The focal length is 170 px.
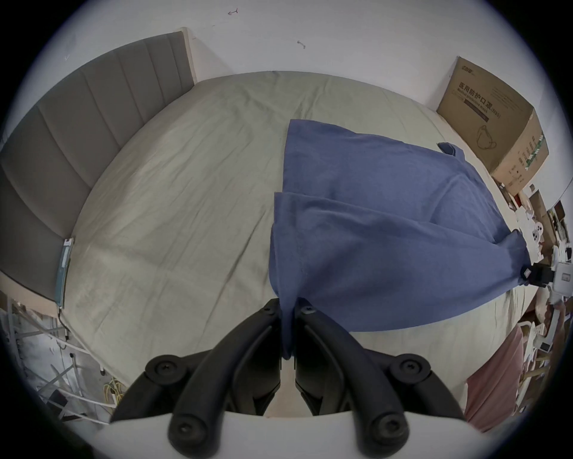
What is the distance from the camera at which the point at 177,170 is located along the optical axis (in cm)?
24.6

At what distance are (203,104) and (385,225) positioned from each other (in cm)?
58.1

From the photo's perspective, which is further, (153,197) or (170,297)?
(153,197)

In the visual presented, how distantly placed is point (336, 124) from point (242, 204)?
0.916 feet

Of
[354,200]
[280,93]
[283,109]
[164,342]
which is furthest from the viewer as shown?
[280,93]

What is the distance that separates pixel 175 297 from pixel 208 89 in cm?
76.2

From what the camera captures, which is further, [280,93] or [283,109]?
[280,93]

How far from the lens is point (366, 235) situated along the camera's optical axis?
7.28 inches

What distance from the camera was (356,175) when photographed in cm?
23.9

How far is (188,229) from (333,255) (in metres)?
0.177

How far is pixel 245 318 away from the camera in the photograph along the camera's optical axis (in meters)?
0.148

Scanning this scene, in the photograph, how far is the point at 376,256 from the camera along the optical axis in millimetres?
173

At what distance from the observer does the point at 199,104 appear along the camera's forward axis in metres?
0.400

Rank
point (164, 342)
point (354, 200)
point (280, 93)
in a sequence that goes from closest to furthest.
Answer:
point (164, 342) → point (354, 200) → point (280, 93)

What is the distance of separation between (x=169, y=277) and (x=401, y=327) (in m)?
0.267

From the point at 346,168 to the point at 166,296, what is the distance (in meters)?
0.302

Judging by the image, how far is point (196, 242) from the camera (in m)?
0.185

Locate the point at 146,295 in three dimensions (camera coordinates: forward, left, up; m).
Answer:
(0.149, 0.170, -0.079)

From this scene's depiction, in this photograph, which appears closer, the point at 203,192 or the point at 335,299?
the point at 335,299

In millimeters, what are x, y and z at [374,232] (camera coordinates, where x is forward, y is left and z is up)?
(188, -106, -3)

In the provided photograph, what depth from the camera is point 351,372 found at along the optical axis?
0.042m

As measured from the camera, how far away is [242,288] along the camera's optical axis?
16.2cm

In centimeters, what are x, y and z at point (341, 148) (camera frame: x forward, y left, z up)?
(27.2, -9.8, 14.6)
